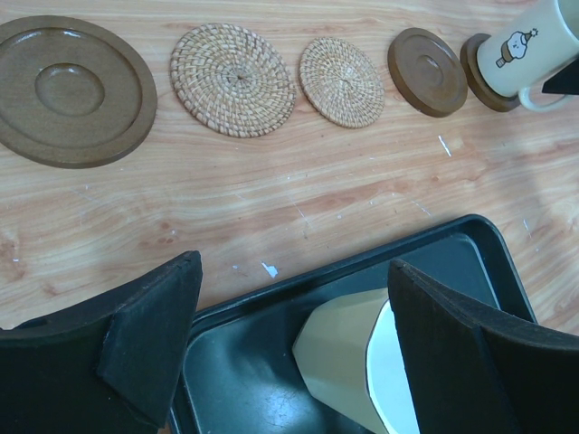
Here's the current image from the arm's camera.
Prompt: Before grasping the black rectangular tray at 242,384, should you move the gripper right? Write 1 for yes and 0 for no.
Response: 0

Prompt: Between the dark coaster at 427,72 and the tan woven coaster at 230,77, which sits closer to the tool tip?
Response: tan woven coaster

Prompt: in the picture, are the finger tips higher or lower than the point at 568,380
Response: higher

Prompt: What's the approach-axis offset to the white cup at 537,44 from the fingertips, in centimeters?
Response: 31.6

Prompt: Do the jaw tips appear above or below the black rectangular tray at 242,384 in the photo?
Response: above

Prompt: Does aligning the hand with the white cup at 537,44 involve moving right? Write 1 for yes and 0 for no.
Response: 1

